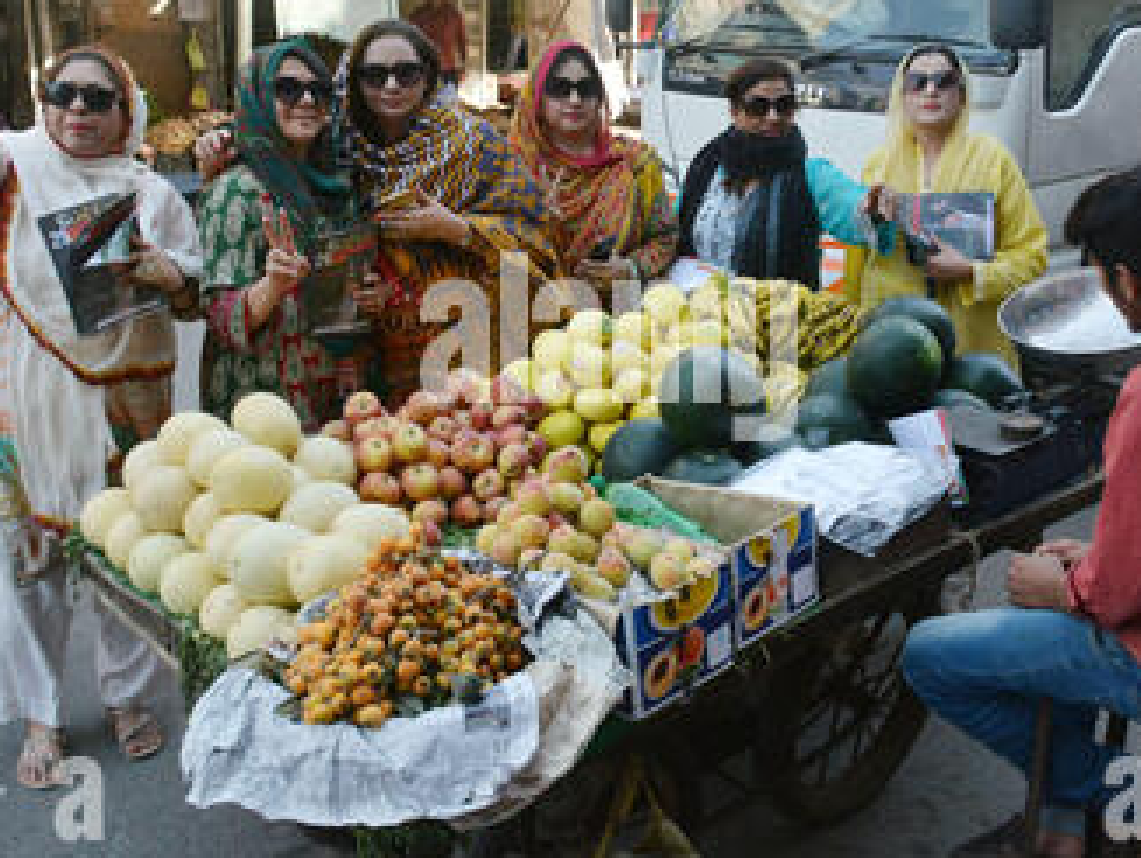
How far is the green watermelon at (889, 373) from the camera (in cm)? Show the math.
Endpoints: (892, 315), (892, 419)
Physical span ≈ 24.6 cm
Span in pixels = 419 - 315 = 104 px
Focal length ≈ 1280 px
Depth = focal length × physical span / span in pixels = 1280 × 24.6 / 104 = 302.8 cm
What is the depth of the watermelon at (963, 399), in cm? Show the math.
Endpoints: (933, 405), (988, 402)
Physical span ≈ 13.6 cm
Span in pixels = √((988 - 933)² + (405 - 402)²) = 55 px
Depth = focal length × physical span / span in pixels = 1280 × 13.6 / 55 = 316.5 cm
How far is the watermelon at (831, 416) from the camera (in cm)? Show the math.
Endpoints: (795, 427), (875, 428)
Physical span ≈ 18.5 cm
Span in pixels = √((875 - 795)² + (428 - 427)²) = 80 px
Depth = focal length × physical span / span in pixels = 1280 × 18.5 / 80 = 296.0 cm
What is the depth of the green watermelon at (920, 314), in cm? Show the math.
Endpoints: (869, 312), (956, 354)
Physical span ≈ 24.9 cm
Span in pixels = √((956 - 869)² + (354 - 312)²) = 97 px
Depth = focal length × physical span / span in pixels = 1280 × 24.9 / 97 = 328.6 cm
